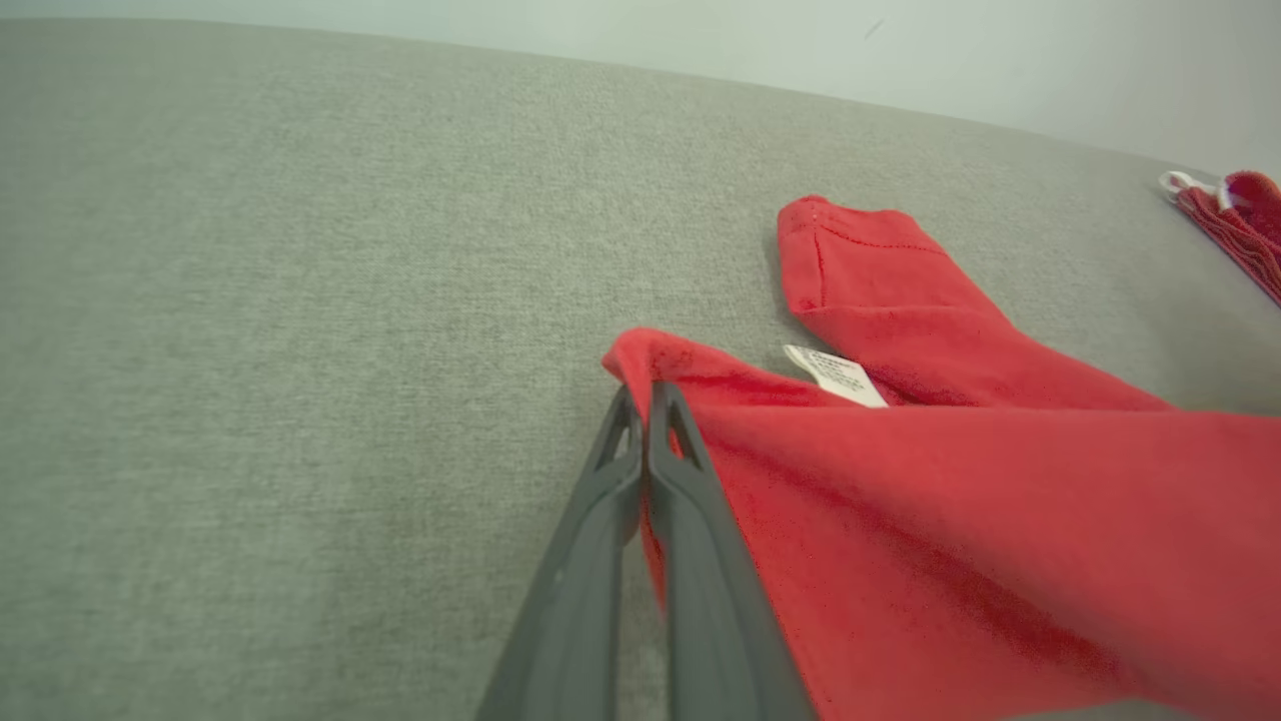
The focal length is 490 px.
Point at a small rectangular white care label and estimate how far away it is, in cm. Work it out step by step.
Pixel: (843, 379)
Edges: (786, 353), (878, 392)
Span in pixels = sqrt((878 - 786)^2 + (392 - 353)^2) = 100 px
True span: about 2.7 cm
Distance from the camera = focal length * true span / span in pixels = 490 * 2.7 / 100 = 13.2 cm
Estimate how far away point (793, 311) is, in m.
0.152
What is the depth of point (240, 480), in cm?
10.4
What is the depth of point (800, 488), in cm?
11.5
